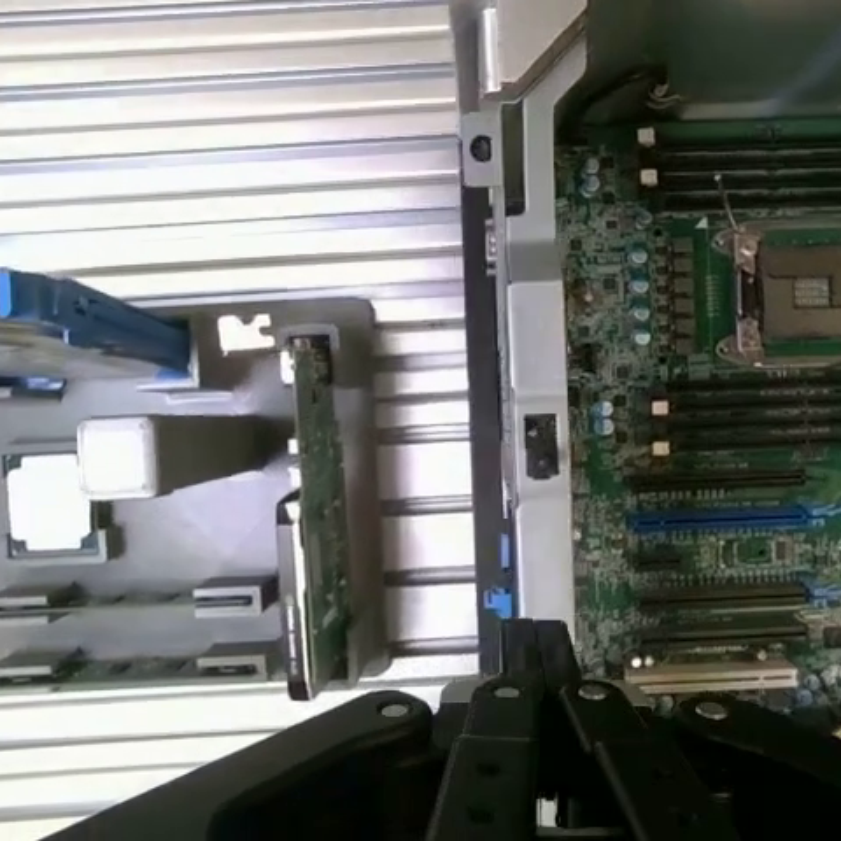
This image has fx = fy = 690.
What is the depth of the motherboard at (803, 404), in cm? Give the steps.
True size: about 30.4 cm
Opposite edges: (799, 122), (809, 705)
Size in pixels = sqrt((809 - 799)^2 + (705 - 122)^2) = 583 px
Depth = focal length * true size / size in pixels = 690 * 30.4 / 583 = 36.0 cm
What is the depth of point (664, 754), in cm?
8.7
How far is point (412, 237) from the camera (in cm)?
37.9
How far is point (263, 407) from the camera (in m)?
0.37
